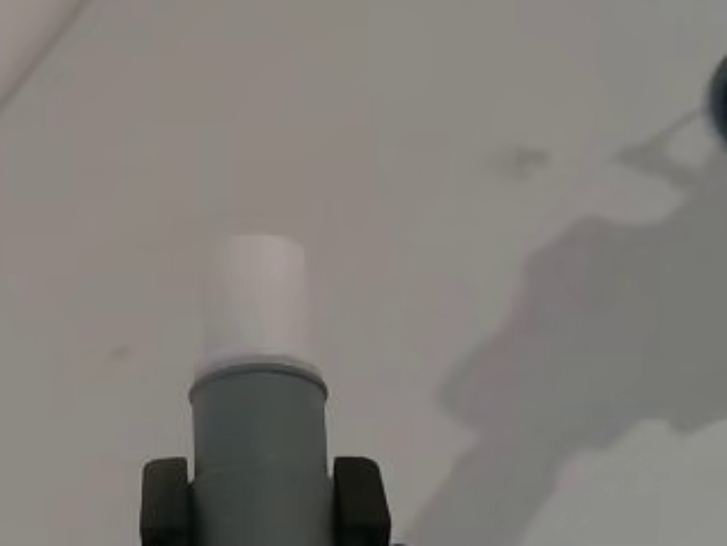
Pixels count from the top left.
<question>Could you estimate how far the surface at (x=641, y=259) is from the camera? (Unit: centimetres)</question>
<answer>36.1 centimetres</answer>
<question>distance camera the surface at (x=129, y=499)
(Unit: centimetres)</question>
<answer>32.2 centimetres</answer>
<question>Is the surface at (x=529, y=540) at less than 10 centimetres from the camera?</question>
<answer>Nope</answer>
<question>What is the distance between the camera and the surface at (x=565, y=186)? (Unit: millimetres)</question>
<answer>397 millimetres</answer>
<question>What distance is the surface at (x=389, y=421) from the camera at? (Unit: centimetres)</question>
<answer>32.8 centimetres</answer>
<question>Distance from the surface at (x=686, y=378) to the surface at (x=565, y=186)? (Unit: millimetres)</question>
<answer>107 millimetres</answer>
